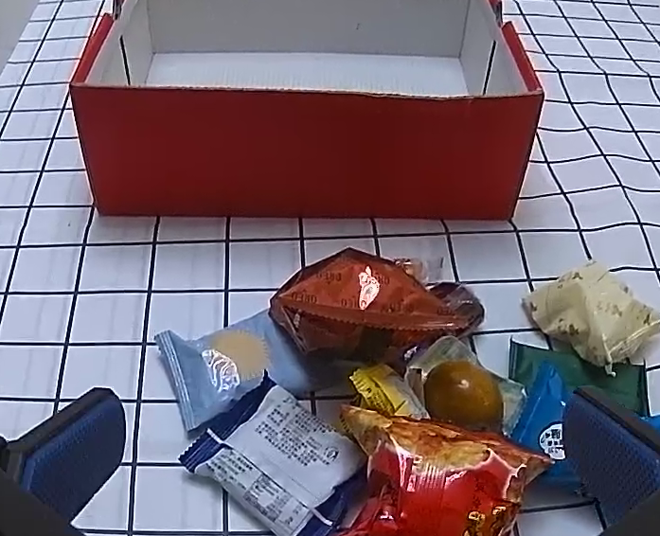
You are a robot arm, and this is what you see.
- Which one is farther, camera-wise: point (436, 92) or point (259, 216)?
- Point (436, 92)
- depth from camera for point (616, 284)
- 39.8 centimetres
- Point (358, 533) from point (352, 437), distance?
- 6.7 centimetres
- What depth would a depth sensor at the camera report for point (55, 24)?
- 63.6 centimetres
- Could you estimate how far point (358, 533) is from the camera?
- 29.1 centimetres
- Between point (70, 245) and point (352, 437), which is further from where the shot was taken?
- Point (70, 245)
